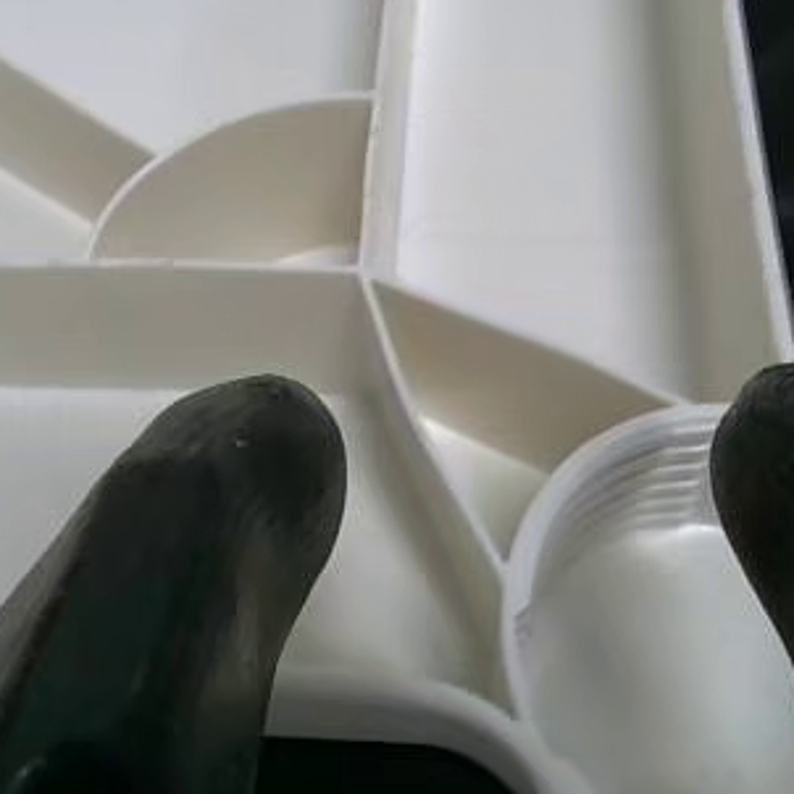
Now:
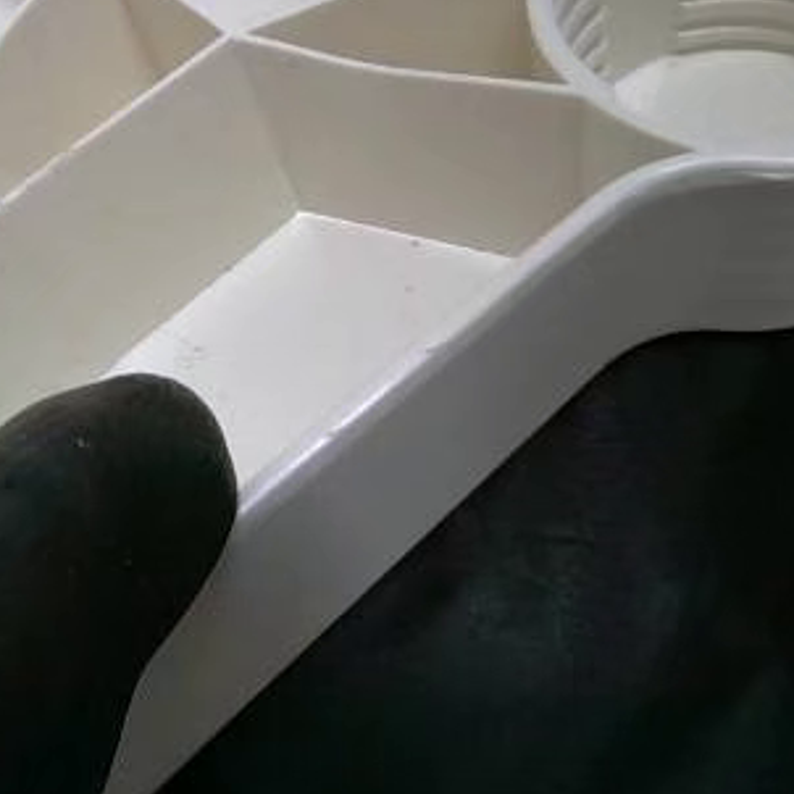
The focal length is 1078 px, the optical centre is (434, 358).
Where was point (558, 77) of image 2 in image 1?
moved
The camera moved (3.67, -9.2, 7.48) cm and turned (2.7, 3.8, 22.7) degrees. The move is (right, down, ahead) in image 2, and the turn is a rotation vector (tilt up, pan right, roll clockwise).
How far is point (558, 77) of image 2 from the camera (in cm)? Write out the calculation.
Match in image 1: it moved, so can't triangulate
Depth by eye ≈ 13.0 cm
